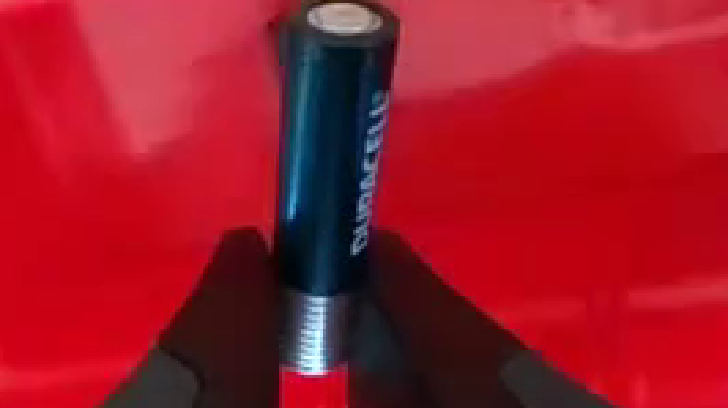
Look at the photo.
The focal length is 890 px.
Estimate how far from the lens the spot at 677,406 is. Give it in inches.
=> about 6.5 inches
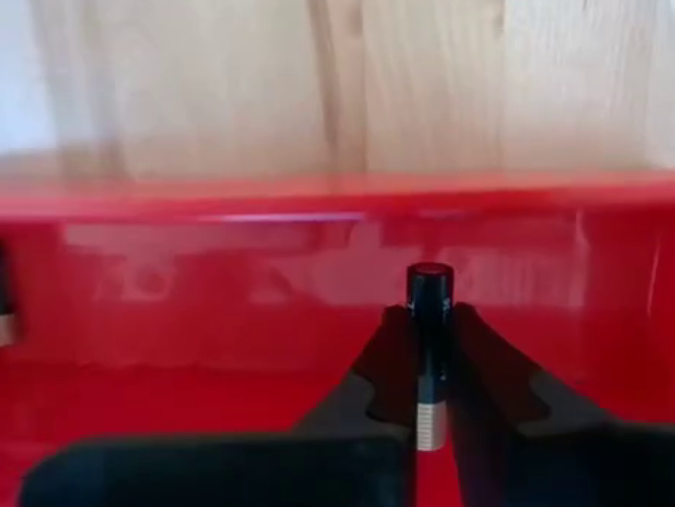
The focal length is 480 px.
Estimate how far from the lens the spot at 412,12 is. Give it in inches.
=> about 6.2 inches
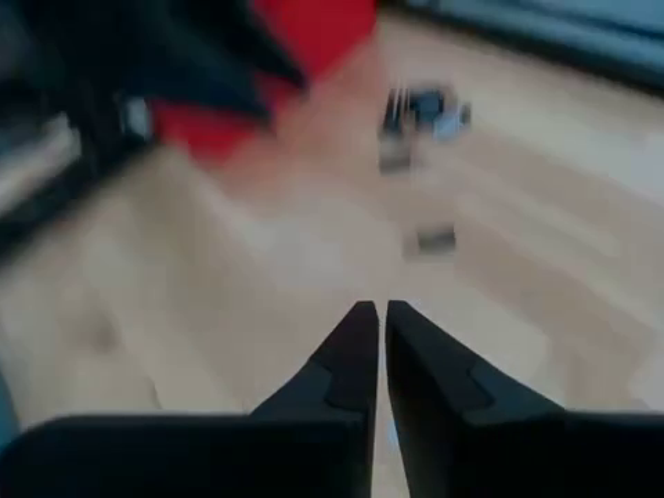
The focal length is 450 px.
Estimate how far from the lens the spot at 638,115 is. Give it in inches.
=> about 15.2 inches
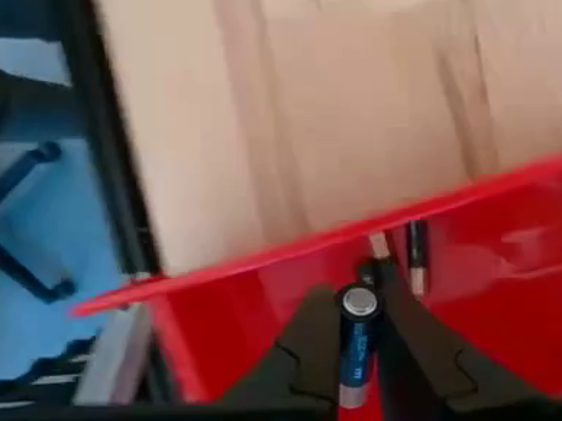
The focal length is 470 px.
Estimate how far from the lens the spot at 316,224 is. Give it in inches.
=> about 9.6 inches
